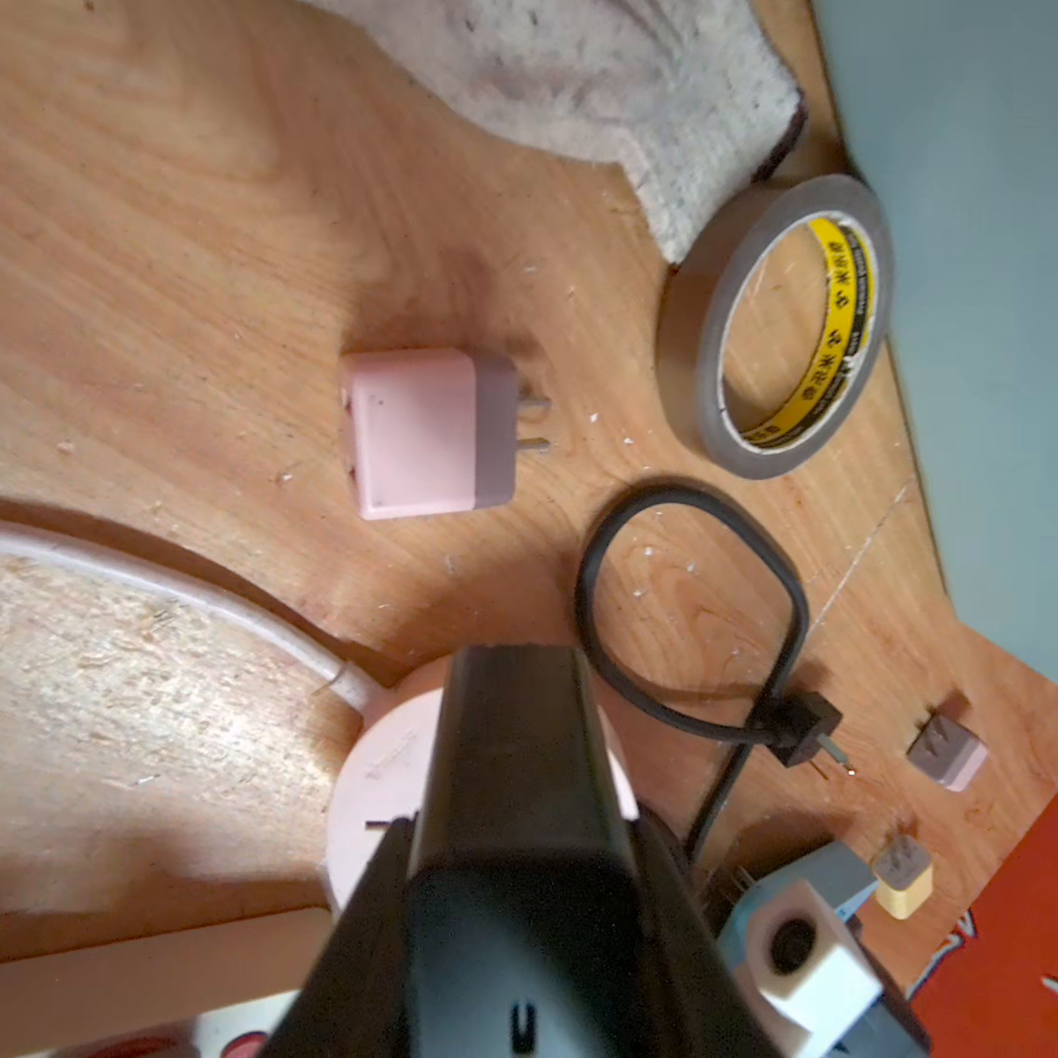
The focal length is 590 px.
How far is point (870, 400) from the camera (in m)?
0.272
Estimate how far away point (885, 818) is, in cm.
44.5
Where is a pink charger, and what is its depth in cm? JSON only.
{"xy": [422, 430], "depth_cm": 15.7}
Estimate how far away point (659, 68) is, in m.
0.165
